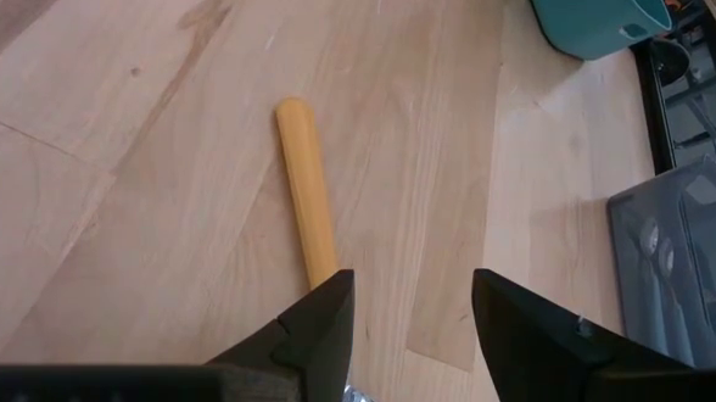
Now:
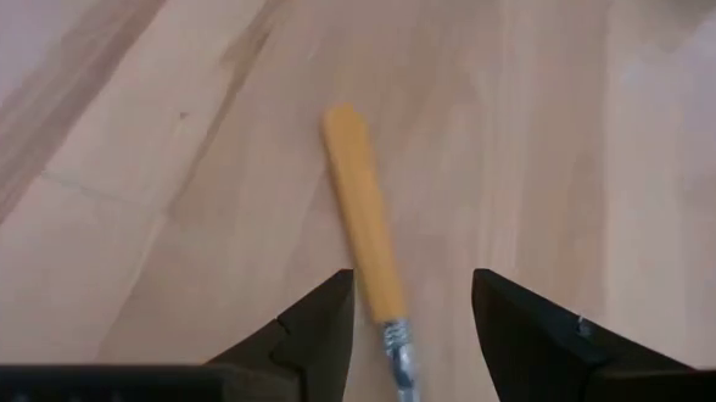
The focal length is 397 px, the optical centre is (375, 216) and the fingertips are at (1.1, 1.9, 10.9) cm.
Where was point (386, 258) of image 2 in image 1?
[329, 247]
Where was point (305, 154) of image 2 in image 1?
[258, 136]
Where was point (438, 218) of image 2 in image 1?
[368, 217]
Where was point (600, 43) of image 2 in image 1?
[492, 90]
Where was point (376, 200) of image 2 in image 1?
[322, 193]
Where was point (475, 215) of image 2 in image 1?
[395, 215]
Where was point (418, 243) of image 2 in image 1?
[350, 236]
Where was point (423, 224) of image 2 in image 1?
[355, 222]
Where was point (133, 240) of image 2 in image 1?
[74, 196]
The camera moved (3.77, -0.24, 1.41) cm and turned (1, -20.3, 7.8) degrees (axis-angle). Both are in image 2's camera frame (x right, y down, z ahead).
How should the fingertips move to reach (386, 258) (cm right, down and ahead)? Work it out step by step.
In image 1: (329, 247)
Lens distortion: small
With the camera's turn undone = (329, 247) rotated by (-1, 20.3, -7.8) degrees = (477, 251)
Parallax in x = 477 - 386 = 91 px
Pixels from centre = 477 - 375 = 102 px
Depth = (focal length · move right - pixels from centre · move ahead) / parallax = (397 · 3.77 - 102 · 1.41) / 91 = (1496.69 - 143.82) / 91 = 1352.87 / 91 = 14.9 cm
Right of the camera = (x - centre x) · depth / focal length = (386 - 375) · 14.9 / 397 = 0.4 cm
Down from the camera = (y - centre y) · depth / focal length = (258 - 216) · 14.9 / 397 = 1.6 cm
From the fingertips = (right, down, depth) - fingertips = (0.4, 1.6, 14.9) - (1.1, 1.9, 10.9) = (-0.7, -0.3, 4.0) cm
Would the fingertips close on that exact spot? no
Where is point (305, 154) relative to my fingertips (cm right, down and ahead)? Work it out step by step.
In image 1: (258, 136)
Lens distortion: small
With the camera's turn undone = (258, 136) rotated by (-1, 20.3, -7.8) degrees = (393, 153)
Parallax in x = 393 - 305 = 88 px
Pixels from centre = 393 - 375 = 18 px
Depth = (focal length · move right - pixels from centre · move ahead) / parallax = (397 · 3.77 - 18 · 1.41) / 88 = (1496.69 - 25.38) / 88 = 1471.31 / 88 = 16.7 cm
Right of the camera = (x - centre x) · depth / focal length = (305 - 375) · 16.7 / 397 = -2.9 cm
Down from the camera = (y - centre y) · depth / focal length = (154 - 216) · 16.7 / 397 = -2.6 cm
From the fingertips = (right, down, depth) - fingertips = (-2.9, -2.6, 16.7) - (1.1, 1.9, 10.9) = (-4.0, -4.5, 5.8) cm
Would the fingertips close on that exact spot? no
